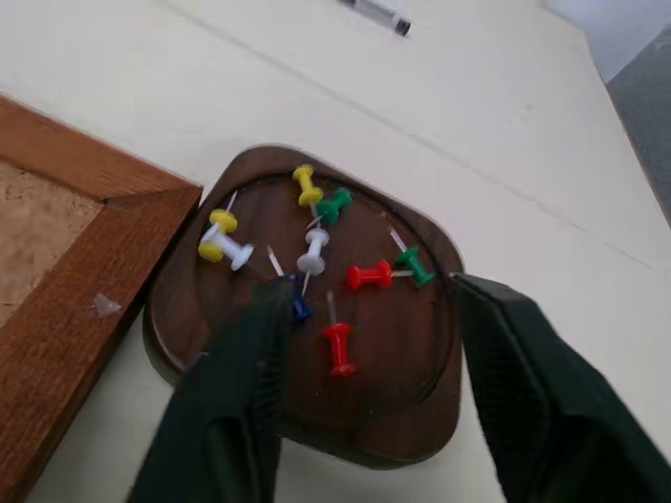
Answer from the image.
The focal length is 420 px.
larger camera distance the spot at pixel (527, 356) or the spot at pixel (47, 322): spot at pixel (47, 322)
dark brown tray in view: yes
